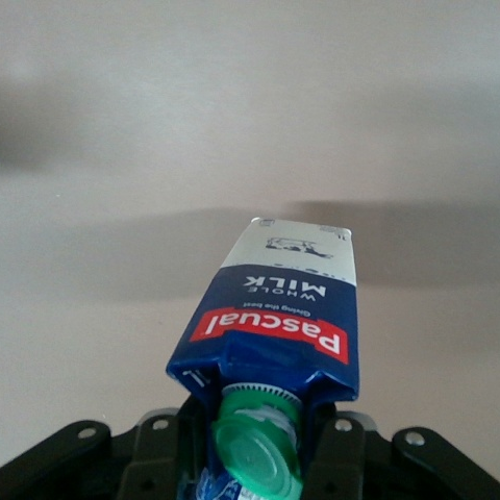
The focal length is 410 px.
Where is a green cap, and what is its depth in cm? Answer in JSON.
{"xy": [256, 450], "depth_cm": 11.9}
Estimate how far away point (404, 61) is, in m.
0.327
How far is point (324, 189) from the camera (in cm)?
36.8
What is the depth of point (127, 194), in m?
0.381
